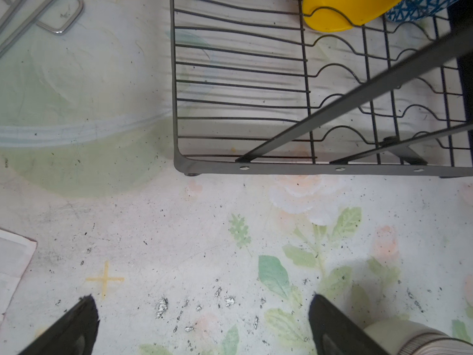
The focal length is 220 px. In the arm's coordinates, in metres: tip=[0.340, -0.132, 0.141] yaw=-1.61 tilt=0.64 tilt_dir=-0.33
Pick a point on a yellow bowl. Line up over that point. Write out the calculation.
Yellow bowl: pixel (361, 14)
Going straight down, the gripper lands at: (176, 259)
Gap right in the picture: about 0.217 m
Gap up in the picture: about 0.266 m
Picture right, in the arm's axes = (cos(yaw), sin(yaw)) = (cos(-1.61), sin(-1.61)) = (-0.039, -0.999)
Picture up, in the arm's axes = (-sin(yaw), cos(yaw)) = (0.999, -0.039)
Move = gap right * picture right + gap up * picture up = 0.217 * (-0.039, -0.999) + 0.266 * (0.999, -0.039) = (0.257, -0.227) m
Target = tip + move = (0.340, -0.132) + (0.257, -0.227) = (0.597, -0.359) m
Distance to move = sqrt(0.257^2 + (-0.227)^2) = 0.343 m
Lined up before moving (within 0.02 m)? 0.343 >= 0.02, so no
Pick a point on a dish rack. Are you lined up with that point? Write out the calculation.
Dish rack: pixel (292, 99)
Going straight down, the gripper lands at: (176, 259)
Gap right in the picture: about 0.138 m
Gap up in the picture: about 0.172 m
Picture right, in the arm's axes = (cos(yaw), sin(yaw)) = (cos(-1.61), sin(-1.61)) = (-0.039, -0.999)
Picture up, in the arm's axes = (-sin(yaw), cos(yaw)) = (0.999, -0.039)
Move = gap right * picture right + gap up * picture up = 0.138 * (-0.039, -0.999) + 0.172 * (0.999, -0.039) = (0.166, -0.145) m
Target = tip + move = (0.340, -0.132) + (0.166, -0.145) = (0.506, -0.277) m
Distance to move = sqrt(0.166^2 + (-0.145)^2) = 0.220 m
Lined up (within 0.02 m)? 0.220 >= 0.02, so no
